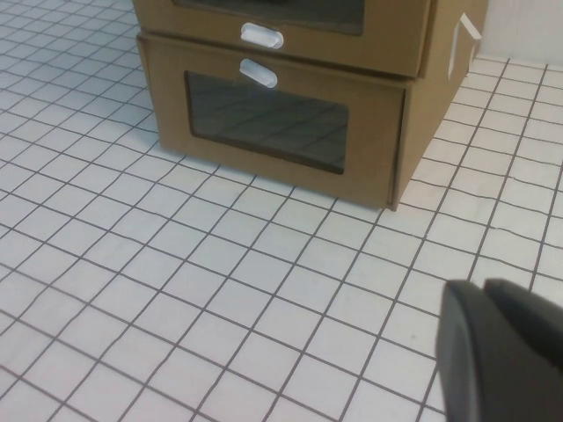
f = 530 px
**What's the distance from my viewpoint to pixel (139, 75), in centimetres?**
Around 76.5 cm

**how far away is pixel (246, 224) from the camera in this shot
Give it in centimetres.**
Around 52.4 cm

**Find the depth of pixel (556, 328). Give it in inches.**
Around 3.6 in

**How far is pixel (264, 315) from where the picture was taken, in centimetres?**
Around 44.4 cm

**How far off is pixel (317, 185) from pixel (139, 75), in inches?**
Around 14.5 in

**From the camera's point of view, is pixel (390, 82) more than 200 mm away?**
Yes

